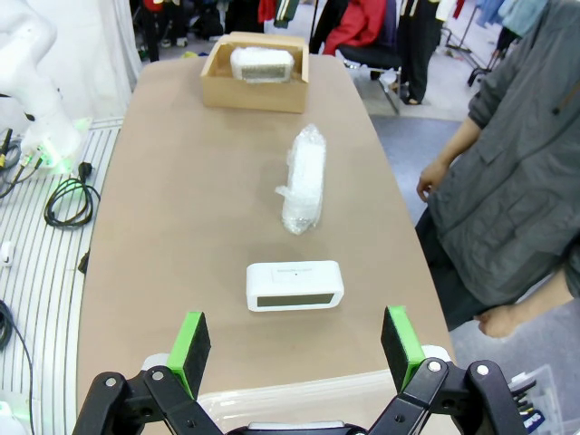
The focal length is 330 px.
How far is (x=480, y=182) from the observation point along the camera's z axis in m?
0.59

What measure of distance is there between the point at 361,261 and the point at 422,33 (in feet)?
7.27

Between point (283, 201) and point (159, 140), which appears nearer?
point (283, 201)

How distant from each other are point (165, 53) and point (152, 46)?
642 millimetres

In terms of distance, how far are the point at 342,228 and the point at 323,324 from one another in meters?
0.18

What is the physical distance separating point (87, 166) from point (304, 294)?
26.84 inches

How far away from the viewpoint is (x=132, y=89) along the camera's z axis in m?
2.03

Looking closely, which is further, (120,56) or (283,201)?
(120,56)

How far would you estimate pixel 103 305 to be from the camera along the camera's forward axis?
0.46 metres

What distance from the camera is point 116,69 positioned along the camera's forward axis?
1.62 m

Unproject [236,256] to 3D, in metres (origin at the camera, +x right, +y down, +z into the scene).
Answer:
(-0.088, 0.052, 0.537)

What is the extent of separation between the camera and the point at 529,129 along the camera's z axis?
45.9cm

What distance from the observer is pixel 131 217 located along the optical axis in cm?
55.7

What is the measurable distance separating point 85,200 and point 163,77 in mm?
393

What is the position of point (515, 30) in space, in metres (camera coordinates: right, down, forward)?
(2.074, -1.794, 2.153)

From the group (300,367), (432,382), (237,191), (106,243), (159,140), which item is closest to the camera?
(432,382)

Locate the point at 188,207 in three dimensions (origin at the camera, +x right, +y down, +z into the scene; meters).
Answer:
(-0.186, -0.030, 0.580)

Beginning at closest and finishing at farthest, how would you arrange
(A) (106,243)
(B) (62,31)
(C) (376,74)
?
(A) (106,243) < (B) (62,31) < (C) (376,74)

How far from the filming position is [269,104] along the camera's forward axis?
733mm

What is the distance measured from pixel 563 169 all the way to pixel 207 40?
297.8cm

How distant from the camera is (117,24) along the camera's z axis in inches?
60.66

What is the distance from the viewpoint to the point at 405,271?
1.797 ft

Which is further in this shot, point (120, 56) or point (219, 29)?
point (219, 29)
